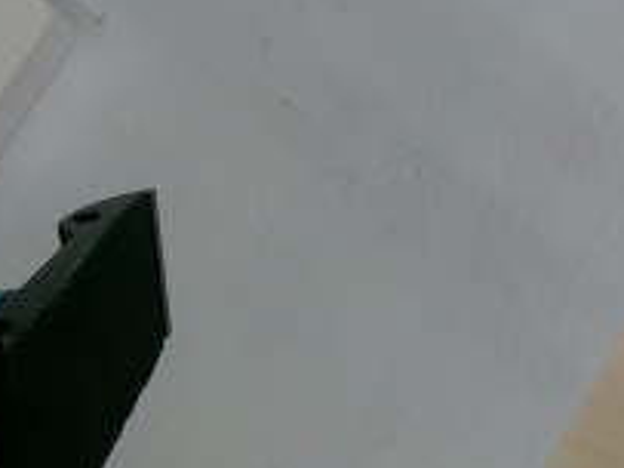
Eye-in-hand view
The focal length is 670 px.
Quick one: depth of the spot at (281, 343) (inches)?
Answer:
11.5 inches from the camera.
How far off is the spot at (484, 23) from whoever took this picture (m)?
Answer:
0.287 meters or so.
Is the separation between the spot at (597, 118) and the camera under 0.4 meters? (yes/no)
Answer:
yes
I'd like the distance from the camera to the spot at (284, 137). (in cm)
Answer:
I'd estimate 28.7 centimeters.
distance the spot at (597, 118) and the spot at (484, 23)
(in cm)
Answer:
I get 6.7 centimeters.
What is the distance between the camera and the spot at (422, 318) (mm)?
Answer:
Roughly 293 millimeters.
